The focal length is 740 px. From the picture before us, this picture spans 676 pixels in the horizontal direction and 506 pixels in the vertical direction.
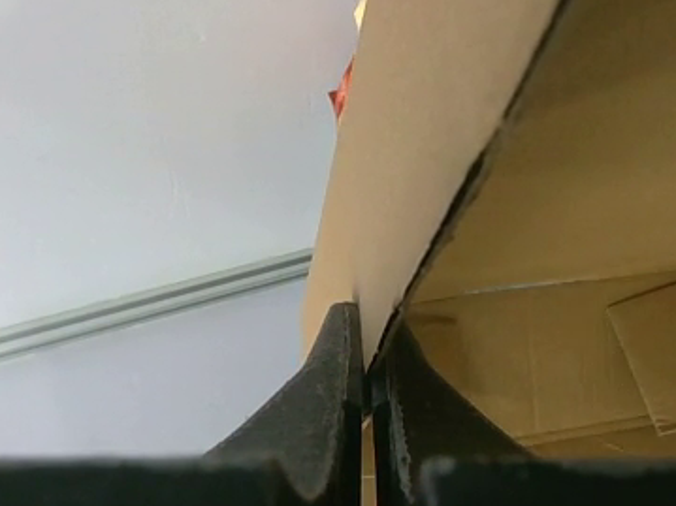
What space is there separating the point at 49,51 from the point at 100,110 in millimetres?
80

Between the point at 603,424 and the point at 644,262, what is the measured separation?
0.07 metres

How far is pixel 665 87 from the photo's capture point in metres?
0.17

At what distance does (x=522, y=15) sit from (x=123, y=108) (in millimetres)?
647

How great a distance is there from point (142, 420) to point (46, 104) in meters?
0.42

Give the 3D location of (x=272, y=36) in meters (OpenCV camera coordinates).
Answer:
(-0.058, -0.192, 0.652)

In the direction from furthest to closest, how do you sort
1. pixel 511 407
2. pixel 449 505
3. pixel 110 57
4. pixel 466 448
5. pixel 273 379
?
1. pixel 273 379
2. pixel 110 57
3. pixel 511 407
4. pixel 466 448
5. pixel 449 505

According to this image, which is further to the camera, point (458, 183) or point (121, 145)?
point (121, 145)

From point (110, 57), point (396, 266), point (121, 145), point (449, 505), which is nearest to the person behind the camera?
point (449, 505)

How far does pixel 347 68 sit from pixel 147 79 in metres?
0.18

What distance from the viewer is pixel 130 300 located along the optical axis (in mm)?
948

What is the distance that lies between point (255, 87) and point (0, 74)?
0.22m

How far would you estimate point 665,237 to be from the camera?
0.27 metres

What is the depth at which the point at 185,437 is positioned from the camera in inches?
35.03

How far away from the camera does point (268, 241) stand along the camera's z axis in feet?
3.12

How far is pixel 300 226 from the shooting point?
0.94 m

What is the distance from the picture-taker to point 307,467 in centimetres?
7.5

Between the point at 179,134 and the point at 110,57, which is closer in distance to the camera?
the point at 110,57

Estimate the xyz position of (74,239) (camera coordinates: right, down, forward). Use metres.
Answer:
(-0.286, -0.015, 0.818)

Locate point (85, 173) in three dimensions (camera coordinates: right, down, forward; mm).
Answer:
(-246, -78, 733)

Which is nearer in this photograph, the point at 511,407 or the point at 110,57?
the point at 511,407

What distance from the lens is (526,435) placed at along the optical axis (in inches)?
11.45

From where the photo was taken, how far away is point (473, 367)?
0.29 m
